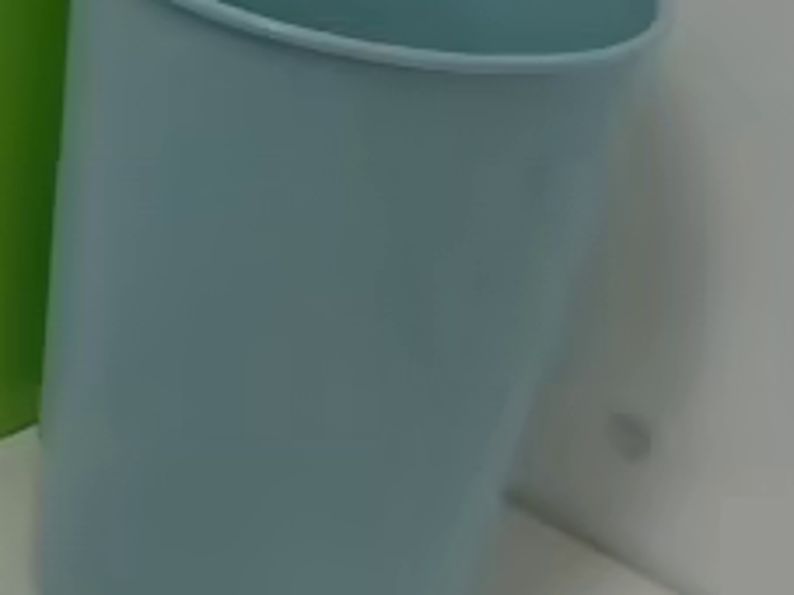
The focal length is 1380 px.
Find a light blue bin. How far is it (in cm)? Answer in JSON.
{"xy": [320, 218], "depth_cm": 32.5}
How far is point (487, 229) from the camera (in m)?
0.334
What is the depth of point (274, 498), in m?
0.368
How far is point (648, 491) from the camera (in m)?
0.489
